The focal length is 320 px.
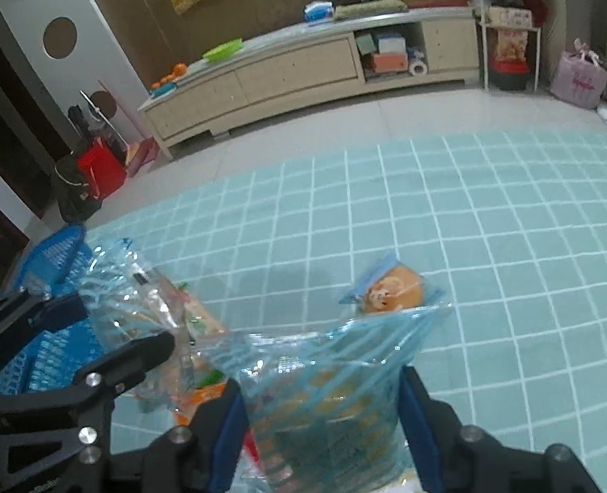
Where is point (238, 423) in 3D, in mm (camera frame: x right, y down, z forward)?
(-23, 58, 94)

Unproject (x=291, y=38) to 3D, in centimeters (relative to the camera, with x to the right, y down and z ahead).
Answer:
(-6.3, -84.5, 110.7)

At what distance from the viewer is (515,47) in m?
0.974

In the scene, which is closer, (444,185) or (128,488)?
(128,488)

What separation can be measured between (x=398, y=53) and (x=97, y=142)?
157.5 centimetres

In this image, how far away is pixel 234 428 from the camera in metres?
0.089

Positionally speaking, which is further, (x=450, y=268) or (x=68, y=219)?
(x=68, y=219)

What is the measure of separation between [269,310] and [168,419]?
0.144 m

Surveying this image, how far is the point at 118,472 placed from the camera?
59 mm

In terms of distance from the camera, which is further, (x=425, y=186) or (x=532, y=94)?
(x=532, y=94)

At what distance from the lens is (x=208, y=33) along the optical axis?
4.354 feet

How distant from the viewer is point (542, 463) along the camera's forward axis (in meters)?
0.053

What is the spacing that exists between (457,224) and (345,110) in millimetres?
1143

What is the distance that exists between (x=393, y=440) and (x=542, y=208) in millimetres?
297

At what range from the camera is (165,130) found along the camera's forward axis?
141.0 cm

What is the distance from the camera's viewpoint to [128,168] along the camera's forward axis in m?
1.631

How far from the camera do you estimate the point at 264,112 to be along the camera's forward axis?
1367 millimetres
